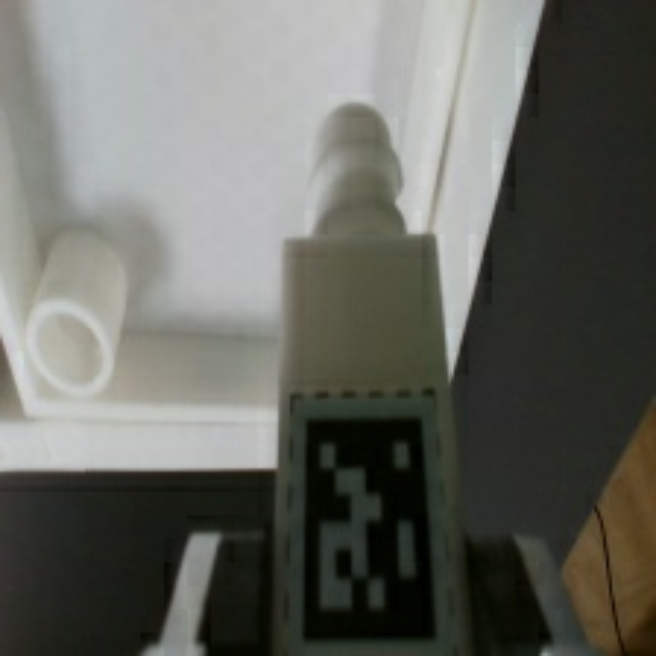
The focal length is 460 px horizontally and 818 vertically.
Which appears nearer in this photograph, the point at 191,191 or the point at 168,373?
the point at 191,191

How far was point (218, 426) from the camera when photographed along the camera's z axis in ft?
0.707

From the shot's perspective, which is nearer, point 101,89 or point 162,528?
point 101,89

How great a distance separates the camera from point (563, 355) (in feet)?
0.847

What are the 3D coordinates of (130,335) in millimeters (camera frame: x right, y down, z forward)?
(-96, 3, 220)

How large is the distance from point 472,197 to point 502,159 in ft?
0.041

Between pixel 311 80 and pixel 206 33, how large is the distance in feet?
0.129

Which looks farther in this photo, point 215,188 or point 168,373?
point 168,373

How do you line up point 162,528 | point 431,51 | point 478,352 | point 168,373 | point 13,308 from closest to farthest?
point 431,51 → point 13,308 → point 168,373 → point 478,352 → point 162,528

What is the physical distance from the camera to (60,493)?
0.272 m

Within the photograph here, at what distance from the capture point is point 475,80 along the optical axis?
0.153m

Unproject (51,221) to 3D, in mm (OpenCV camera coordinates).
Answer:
(-116, -24, 191)

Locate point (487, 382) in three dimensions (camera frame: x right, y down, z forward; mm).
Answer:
(88, 19, 262)

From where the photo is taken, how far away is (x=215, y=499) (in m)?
0.286

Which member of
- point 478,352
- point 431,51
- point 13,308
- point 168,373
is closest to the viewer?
point 431,51

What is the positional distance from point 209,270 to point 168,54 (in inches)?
2.33

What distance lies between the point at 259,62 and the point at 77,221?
87mm

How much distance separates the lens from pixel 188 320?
221 millimetres

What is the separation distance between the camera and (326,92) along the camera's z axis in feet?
0.589

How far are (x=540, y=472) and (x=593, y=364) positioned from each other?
0.060 m

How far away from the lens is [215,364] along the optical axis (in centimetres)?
21.8

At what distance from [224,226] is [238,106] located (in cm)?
3.4

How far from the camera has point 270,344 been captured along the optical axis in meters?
0.228
